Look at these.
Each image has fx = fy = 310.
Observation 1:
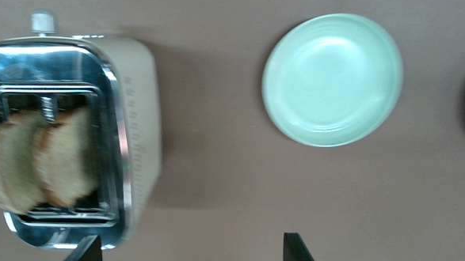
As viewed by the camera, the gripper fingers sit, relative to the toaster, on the right.
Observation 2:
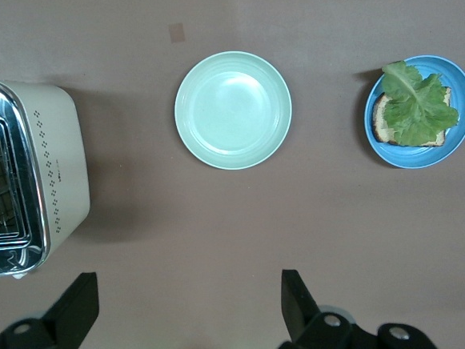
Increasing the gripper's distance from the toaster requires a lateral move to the right.
